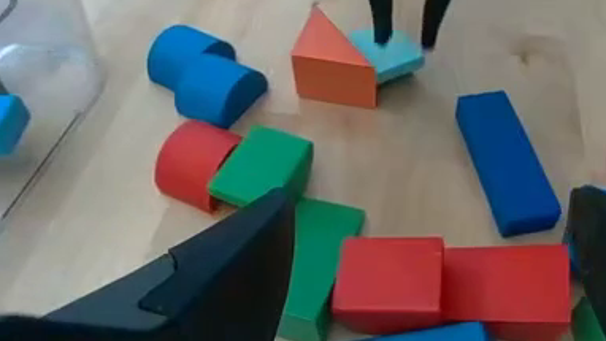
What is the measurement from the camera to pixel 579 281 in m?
0.186

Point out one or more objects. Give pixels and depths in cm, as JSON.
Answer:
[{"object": "scattered blocks", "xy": [505, 159], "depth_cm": 21.5}]

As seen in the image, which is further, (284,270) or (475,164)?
(475,164)

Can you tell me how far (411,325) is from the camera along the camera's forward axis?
178 mm

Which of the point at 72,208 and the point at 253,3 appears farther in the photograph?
the point at 253,3

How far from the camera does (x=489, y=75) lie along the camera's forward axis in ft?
0.875

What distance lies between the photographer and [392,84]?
0.270 metres

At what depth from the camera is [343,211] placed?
22.0cm

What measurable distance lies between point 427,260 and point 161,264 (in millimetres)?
121

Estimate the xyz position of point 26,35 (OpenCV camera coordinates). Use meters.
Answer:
(-0.116, -0.058, 0.233)

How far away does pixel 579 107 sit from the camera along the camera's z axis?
24.6 cm

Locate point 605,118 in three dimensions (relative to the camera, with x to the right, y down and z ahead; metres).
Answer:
(0.153, -0.026, 0.240)

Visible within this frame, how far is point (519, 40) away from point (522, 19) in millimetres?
20

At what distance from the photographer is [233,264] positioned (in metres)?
0.079

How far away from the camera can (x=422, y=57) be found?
256 millimetres

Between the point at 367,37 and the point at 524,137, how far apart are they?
9.8 cm

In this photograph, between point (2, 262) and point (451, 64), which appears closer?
point (2, 262)

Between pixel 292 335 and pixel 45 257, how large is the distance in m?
0.110
